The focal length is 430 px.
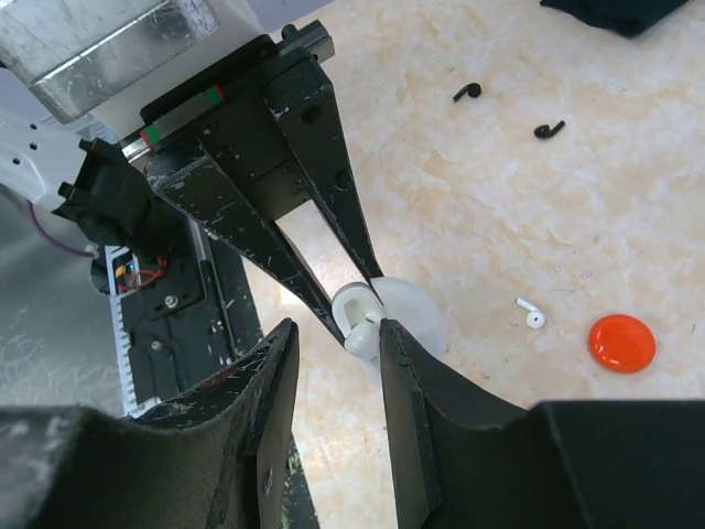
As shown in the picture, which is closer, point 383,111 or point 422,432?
point 422,432

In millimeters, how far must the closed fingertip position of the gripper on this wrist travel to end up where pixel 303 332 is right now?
301

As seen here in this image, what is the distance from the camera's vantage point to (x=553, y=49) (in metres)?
0.491

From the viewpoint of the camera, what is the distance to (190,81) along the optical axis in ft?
0.443

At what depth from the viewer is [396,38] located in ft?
1.826

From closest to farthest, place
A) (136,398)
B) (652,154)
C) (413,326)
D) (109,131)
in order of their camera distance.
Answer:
(413,326) → (652,154) → (136,398) → (109,131)

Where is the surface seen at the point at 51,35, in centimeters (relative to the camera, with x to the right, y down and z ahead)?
(-5.8, -4.5, 8.2)

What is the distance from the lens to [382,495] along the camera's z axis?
1.219 feet

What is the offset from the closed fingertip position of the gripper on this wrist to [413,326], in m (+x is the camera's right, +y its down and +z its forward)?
(0.028, 0.003, 0.020)

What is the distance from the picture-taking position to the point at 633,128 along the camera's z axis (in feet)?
1.423

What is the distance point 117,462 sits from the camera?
0.036 m

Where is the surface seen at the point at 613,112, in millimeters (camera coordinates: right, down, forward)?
(272, -162, 446)

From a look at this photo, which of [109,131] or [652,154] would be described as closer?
[652,154]

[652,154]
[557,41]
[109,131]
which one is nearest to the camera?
[652,154]

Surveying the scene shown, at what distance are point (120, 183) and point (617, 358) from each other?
0.469 metres

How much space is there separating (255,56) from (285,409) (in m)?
0.109

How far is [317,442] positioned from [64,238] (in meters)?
0.438

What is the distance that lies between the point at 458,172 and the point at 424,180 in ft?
0.122

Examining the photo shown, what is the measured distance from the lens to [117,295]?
510 millimetres

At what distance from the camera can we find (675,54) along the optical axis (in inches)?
17.79

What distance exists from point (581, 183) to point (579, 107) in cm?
9.4

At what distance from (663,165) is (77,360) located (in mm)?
655

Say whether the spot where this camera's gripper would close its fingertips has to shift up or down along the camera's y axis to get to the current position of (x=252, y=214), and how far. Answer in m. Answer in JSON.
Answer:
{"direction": "up", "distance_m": 0.040}

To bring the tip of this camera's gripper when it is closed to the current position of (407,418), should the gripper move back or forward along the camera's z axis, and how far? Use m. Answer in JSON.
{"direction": "back", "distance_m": 0.062}

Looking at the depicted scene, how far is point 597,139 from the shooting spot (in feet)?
1.442

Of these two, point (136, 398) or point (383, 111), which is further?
point (383, 111)

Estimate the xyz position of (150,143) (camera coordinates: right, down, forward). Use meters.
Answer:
(-0.064, -0.040, 0.136)
